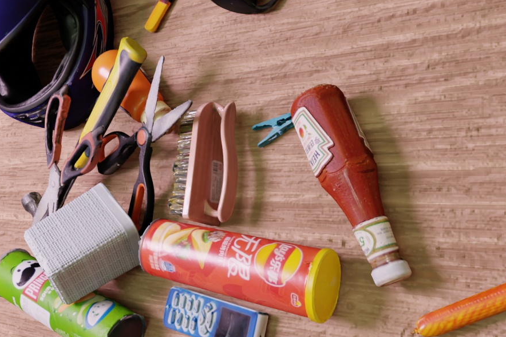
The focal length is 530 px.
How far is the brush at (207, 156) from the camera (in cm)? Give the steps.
Edges: (214, 102), (200, 222)
Real size parallel to the image plane ≈ 14.2 cm
Size in pixels = √((214 − 200)² + (222 − 102)²) = 121 px
Depth = focal length × real size / size in pixels = 530 × 14.2 / 121 = 62.2 cm
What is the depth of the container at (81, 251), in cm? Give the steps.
Edges: (43, 269), (129, 217)
Real size parallel to the image plane ≈ 12.2 cm
Size in pixels = √((129 − 43)² + (269 − 217)²) = 100 px
Depth = focal length × real size / size in pixels = 530 × 12.2 / 100 = 64.7 cm
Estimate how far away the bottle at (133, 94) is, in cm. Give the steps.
Edges: (96, 59), (163, 115)
Real size parallel to the image plane ≈ 11.8 cm
Size in pixels = √((163 − 96)² + (115 − 59)²) = 87 px
Depth = focal length × real size / size in pixels = 530 × 11.8 / 87 = 71.9 cm
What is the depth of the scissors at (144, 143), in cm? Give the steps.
Edges: (162, 57), (139, 233)
Real size parallel to the image plane ≈ 22.1 cm
Size in pixels = √((162 − 139)² + (233 − 57)²) = 177 px
Depth = focal length × real size / size in pixels = 530 × 22.1 / 177 = 66.2 cm
